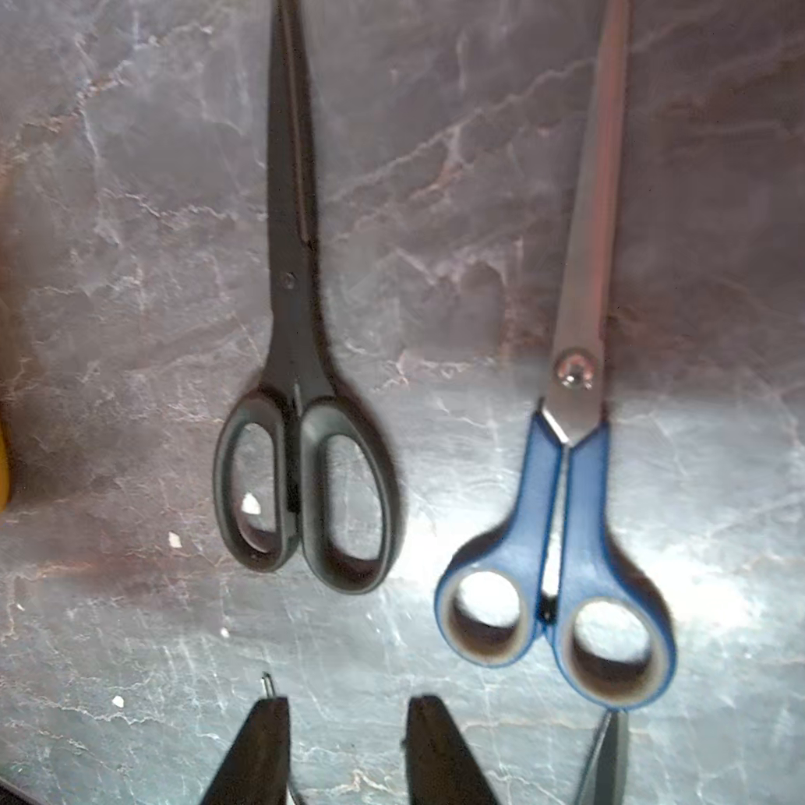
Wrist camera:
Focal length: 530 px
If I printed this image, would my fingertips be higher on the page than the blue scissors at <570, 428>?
no
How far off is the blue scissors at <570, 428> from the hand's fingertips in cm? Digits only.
9.1
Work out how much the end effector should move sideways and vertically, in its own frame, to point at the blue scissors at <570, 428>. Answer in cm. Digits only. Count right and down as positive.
6.0, -2.6
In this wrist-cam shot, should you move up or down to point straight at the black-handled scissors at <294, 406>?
up
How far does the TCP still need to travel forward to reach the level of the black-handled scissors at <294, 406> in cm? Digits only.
9.9
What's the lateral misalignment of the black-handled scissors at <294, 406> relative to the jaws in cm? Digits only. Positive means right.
-1.6
